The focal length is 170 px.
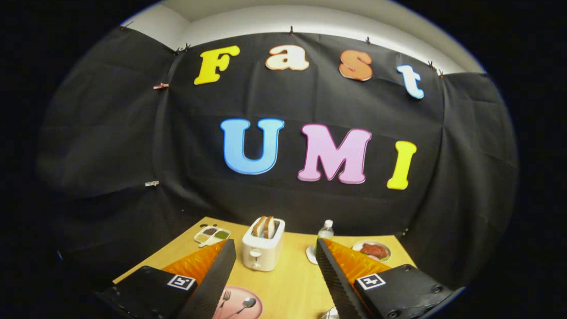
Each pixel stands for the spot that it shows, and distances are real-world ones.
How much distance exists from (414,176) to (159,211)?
5.512ft

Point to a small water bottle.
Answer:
[324,232]

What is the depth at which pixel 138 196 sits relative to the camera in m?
0.765

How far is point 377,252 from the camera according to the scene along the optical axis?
1.739ft

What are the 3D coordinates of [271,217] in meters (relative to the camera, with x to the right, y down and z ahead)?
(-0.049, 0.267, 0.634)

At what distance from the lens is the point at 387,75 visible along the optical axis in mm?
694

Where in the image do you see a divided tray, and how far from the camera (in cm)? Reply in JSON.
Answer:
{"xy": [212, 235], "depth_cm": 71.6}

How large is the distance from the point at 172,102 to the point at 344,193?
4.119 ft

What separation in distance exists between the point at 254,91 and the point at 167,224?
122.4 centimetres

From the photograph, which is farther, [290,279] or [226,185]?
[226,185]

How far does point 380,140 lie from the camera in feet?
2.438

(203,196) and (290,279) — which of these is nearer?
(290,279)

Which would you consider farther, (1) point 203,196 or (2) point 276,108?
(1) point 203,196

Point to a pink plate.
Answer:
[251,313]

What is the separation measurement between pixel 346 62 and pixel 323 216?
0.984 metres

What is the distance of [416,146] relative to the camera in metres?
0.708

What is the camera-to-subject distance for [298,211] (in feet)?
2.793

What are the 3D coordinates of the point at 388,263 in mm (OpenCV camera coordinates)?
(470, 501, 484)

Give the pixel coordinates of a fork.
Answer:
[225, 298]

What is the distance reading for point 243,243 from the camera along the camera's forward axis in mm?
498

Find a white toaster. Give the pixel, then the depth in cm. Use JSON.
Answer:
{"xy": [263, 250], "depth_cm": 47.6}

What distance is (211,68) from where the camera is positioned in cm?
83.0
